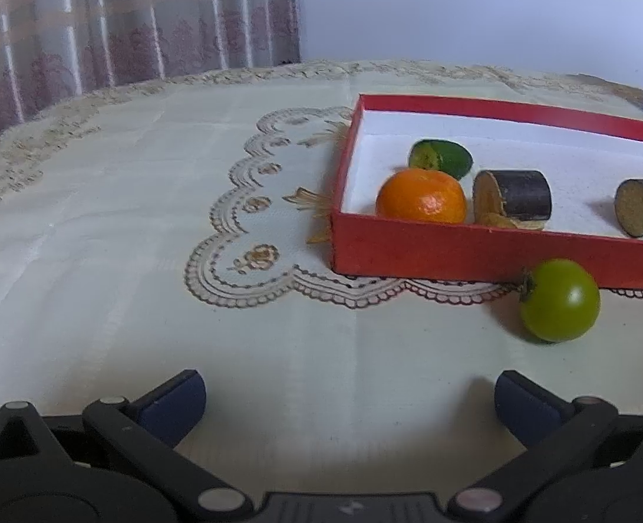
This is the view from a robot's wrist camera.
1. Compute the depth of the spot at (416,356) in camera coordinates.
about 16.5 cm
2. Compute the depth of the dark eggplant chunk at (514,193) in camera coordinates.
about 20.2 cm
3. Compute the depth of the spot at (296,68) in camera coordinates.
about 55.3 cm
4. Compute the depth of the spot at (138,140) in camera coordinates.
about 37.8 cm
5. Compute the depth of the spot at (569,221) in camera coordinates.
about 23.3 cm
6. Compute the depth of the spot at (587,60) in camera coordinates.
about 89.5 cm
